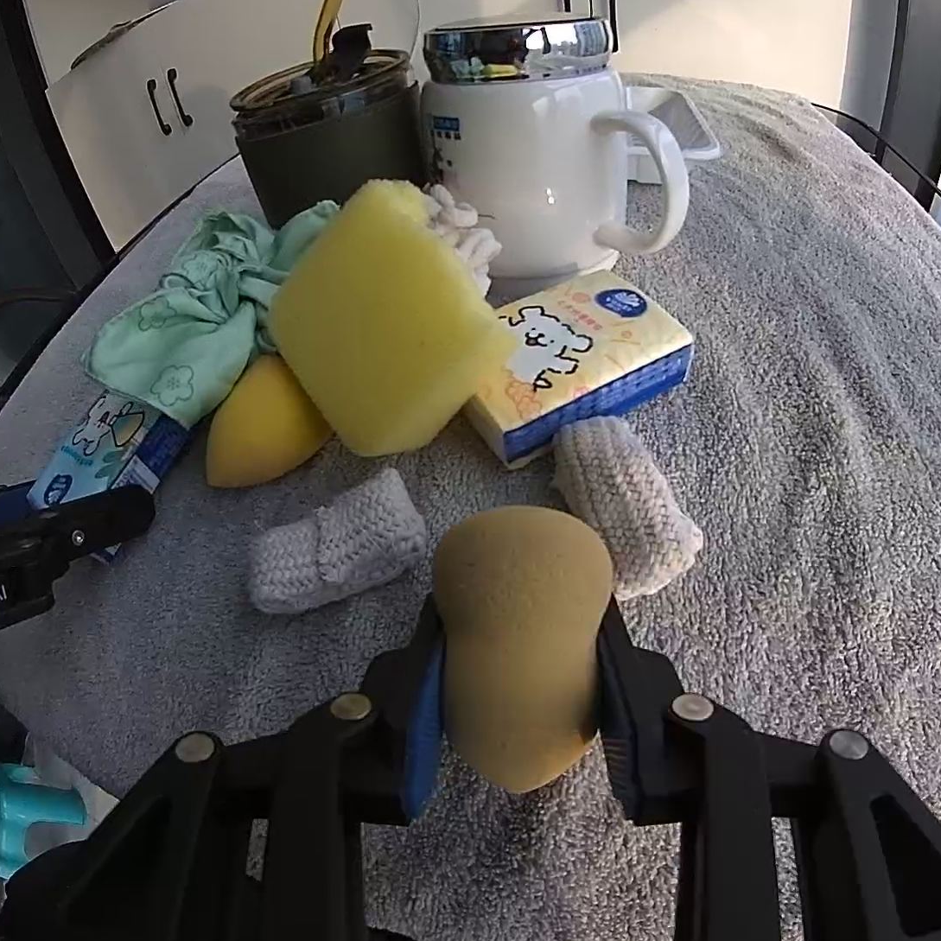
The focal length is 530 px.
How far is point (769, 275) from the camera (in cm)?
22.5
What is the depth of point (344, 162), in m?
0.18
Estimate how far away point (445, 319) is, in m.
0.13
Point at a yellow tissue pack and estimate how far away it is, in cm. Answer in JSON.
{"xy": [586, 372], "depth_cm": 15.7}
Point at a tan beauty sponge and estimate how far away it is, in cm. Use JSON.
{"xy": [521, 627], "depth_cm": 9.1}
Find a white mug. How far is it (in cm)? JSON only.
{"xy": [534, 169], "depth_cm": 17.6}
